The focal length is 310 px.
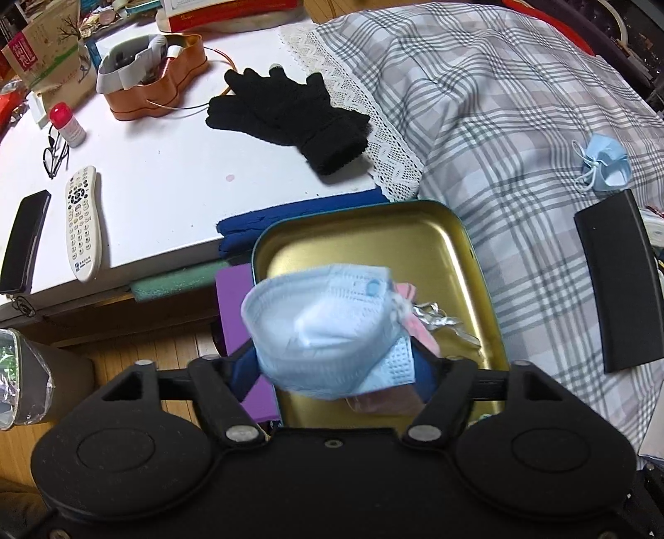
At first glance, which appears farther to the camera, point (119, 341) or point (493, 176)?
point (119, 341)

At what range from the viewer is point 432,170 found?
0.964 ft

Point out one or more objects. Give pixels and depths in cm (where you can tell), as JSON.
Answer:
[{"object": "white table", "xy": [158, 174], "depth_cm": 31.7}, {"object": "gold tin tray", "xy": [415, 220], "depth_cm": 29.6}, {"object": "remote", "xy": [83, 224], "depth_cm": 26.2}, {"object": "orange tin", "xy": [155, 86], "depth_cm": 30.6}, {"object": "light blue face mask", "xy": [328, 332]}, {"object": "phone", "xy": [25, 241]}]

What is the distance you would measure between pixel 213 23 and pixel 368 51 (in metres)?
0.307

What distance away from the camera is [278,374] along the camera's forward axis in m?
0.118

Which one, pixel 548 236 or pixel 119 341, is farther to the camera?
pixel 119 341

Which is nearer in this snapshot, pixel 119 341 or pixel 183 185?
pixel 183 185

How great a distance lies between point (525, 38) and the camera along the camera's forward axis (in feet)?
1.066

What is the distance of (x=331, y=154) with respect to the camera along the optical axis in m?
0.294

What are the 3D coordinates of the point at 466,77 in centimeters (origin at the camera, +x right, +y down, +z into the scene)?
(14.7, -21.7, 27.6)

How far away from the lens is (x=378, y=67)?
34.5 cm

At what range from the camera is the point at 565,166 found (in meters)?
0.259

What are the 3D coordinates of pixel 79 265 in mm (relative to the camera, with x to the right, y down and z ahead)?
(-271, -6, 246)

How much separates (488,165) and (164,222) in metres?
0.339

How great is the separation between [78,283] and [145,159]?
0.581ft

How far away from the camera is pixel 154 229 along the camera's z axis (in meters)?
0.295

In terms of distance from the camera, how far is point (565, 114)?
276mm

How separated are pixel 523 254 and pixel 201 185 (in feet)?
1.103
